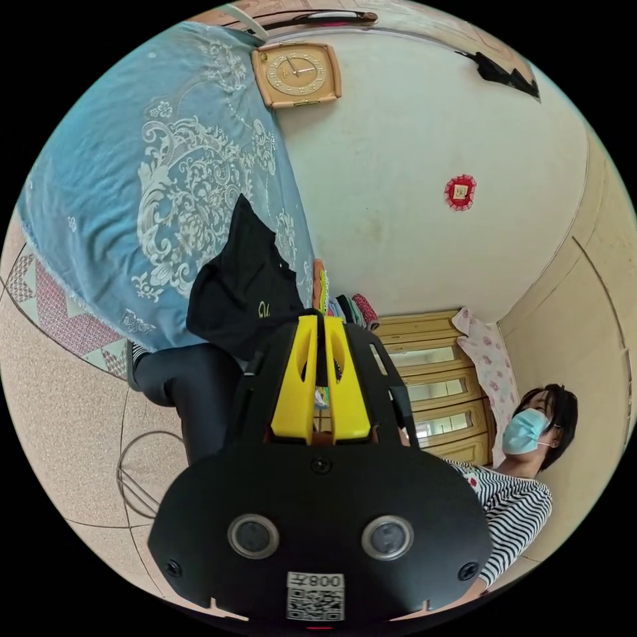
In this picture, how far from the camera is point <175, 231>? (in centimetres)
about 21.0 centimetres

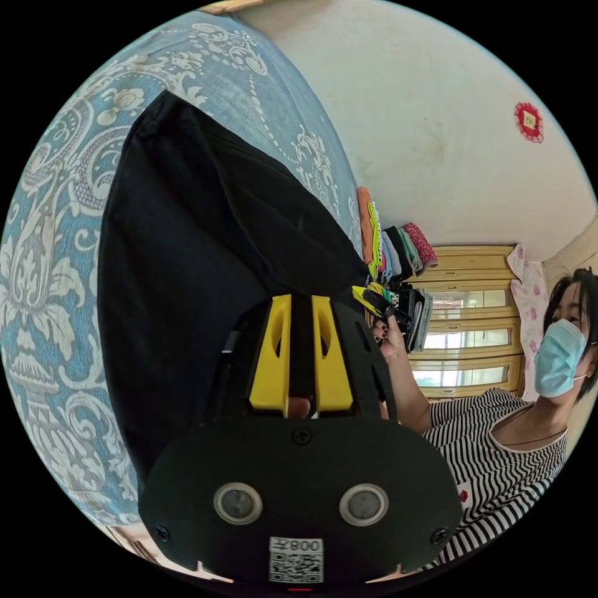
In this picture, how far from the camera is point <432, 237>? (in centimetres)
about 133.2 centimetres

